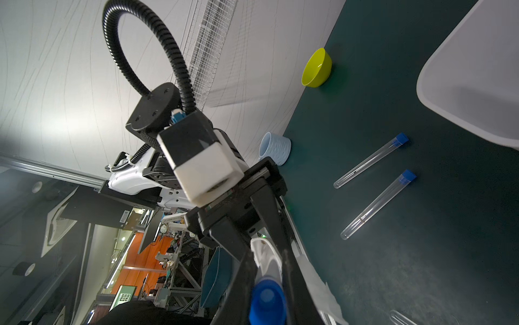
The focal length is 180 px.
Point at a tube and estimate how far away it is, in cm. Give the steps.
Location: (406, 177)
Edge pixels: (340, 236), (412, 172)
Size in the image = √((412 - 340)² + (236 - 172)²) = 96 px
True size ≈ 15.8 cm
Depth = focal length · true size / size in the image = 180 · 15.8 / 96 = 29.6 cm
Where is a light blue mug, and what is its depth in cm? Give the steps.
Location: (276, 145)
Edge pixels: (260, 144), (289, 153)
Size in the image = √((289 - 260)² + (153 - 144)²) = 30 px
True size ≈ 10.9 cm
Depth = focal length · true size / size in the image = 180 · 10.9 / 30 = 65.4 cm
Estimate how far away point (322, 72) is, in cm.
54.2
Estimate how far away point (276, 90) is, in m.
0.698
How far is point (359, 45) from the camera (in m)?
0.484
